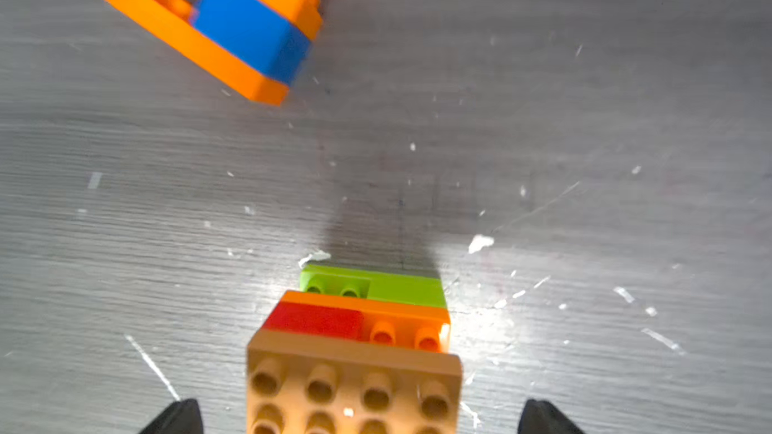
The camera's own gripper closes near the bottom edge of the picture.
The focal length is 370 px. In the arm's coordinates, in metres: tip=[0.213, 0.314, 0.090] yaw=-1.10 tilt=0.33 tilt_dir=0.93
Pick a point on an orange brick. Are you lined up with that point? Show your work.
Orange brick: at (340, 398)
Going straight down, the gripper lands at: (379, 394)
Offset right in the picture ~ -0.011 m
Offset up in the picture ~ -0.004 m
Picture right, in the arm's axes = (cos(yaw), sin(yaw)) = (cos(-1.10), sin(-1.10)) = (0.454, -0.891)
Picture up, in the arm's axes = (-sin(yaw), cos(yaw)) = (0.891, 0.454)
Move = offset right * picture right + offset up * picture up = -0.011 * (0.454, -0.891) + (-0.004) * (0.891, 0.454) = (-0.009, 0.008) m
Goal = tip + move = (0.213, 0.314) + (-0.009, 0.008) = (0.204, 0.322) m
Length of the move = sqrt((-0.009)**2 + 0.008**2) = 0.012 m
Lined up (within 0.02 m)? 0.012 < 0.02, so yes
